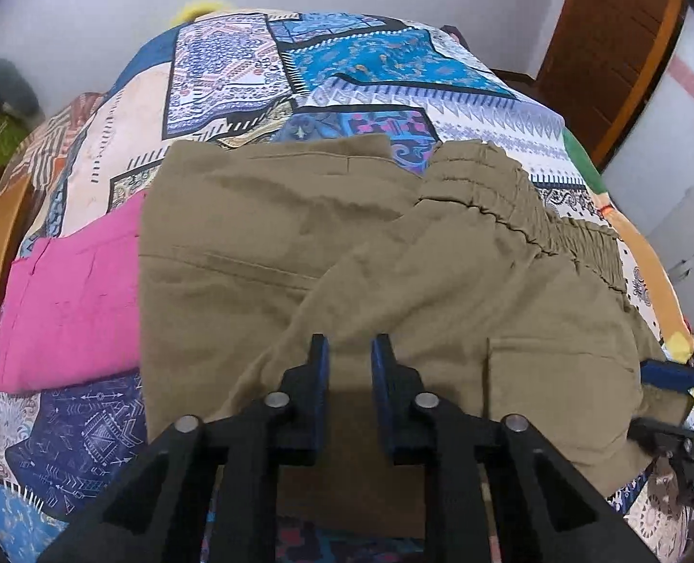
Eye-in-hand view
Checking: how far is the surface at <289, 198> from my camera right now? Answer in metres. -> 0.133 m
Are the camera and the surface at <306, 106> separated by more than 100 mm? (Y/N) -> Y
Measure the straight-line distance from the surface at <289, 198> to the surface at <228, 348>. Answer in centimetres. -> 7.3 cm
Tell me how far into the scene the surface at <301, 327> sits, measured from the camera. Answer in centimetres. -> 11.2 cm
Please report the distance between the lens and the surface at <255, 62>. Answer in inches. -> 12.4 in
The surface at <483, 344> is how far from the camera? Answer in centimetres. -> 11.5 cm
